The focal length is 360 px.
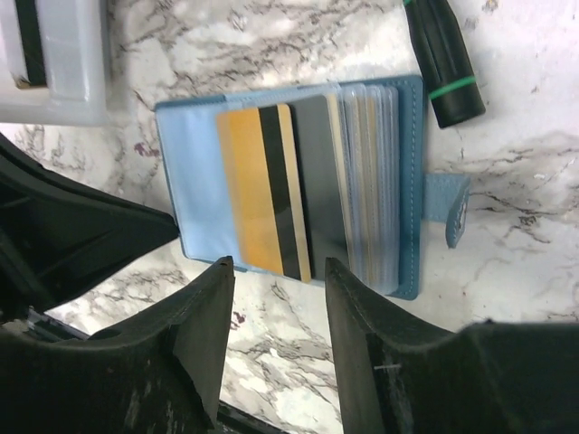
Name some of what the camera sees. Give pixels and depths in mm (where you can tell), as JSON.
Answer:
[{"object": "dark card", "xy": [321, 171], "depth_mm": 153}, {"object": "green band", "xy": [451, 88]}]

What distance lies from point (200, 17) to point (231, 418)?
303 mm

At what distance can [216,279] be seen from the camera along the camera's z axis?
0.116m

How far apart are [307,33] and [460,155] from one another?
8.7cm

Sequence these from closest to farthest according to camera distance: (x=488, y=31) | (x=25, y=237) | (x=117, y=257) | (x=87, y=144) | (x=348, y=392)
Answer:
(x=348, y=392) < (x=488, y=31) < (x=25, y=237) < (x=117, y=257) < (x=87, y=144)

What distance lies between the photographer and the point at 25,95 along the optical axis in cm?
19.6

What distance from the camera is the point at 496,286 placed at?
0.155 meters

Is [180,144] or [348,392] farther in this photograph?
[180,144]

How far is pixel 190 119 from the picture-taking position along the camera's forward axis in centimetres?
19.4

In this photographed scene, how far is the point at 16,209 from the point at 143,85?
10.3cm

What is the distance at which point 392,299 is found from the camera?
182mm

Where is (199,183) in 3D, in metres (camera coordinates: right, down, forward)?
(-0.055, -0.022, 0.209)

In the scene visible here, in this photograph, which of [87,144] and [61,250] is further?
[87,144]

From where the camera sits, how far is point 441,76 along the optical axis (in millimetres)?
125

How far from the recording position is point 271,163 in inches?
6.57

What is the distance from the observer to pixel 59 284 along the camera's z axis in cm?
19.7

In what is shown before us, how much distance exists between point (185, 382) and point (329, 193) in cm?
9.7

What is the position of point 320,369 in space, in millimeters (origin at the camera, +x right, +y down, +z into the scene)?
(18, 96, 226)
